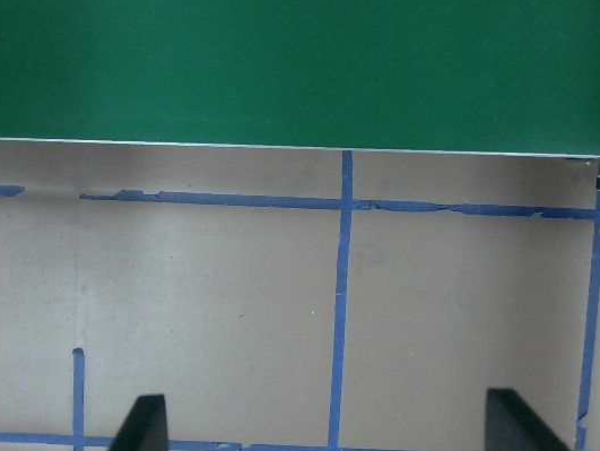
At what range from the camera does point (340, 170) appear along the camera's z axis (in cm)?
48.9

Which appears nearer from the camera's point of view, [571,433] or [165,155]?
[165,155]

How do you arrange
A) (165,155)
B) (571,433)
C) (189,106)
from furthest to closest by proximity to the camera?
(571,433) > (165,155) > (189,106)

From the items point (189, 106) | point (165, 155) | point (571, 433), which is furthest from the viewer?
point (571, 433)

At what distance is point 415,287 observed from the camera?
500 millimetres

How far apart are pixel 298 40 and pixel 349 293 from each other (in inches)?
9.17

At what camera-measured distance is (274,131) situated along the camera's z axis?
0.412 metres

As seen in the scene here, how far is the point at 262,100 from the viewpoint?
0.410 metres

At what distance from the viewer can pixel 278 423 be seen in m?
0.509

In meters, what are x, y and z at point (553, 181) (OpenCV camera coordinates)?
(0.235, -0.041, 0.495)

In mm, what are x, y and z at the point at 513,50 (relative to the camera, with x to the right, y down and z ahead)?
(167, -137, 413)

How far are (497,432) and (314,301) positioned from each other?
363 millimetres

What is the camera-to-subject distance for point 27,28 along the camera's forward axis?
0.401 m

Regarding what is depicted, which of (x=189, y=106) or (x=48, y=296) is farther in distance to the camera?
(x=48, y=296)

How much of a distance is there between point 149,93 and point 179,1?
7.5cm

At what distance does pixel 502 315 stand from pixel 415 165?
165 millimetres

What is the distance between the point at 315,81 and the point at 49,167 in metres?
0.263

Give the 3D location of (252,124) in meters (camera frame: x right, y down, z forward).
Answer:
(-0.037, -0.079, 0.411)

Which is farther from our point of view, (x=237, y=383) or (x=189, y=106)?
(x=237, y=383)

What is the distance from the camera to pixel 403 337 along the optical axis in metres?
0.505

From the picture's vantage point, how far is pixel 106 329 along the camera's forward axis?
49.7cm

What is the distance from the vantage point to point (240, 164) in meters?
0.486

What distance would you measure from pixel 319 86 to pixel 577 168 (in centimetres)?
26.3
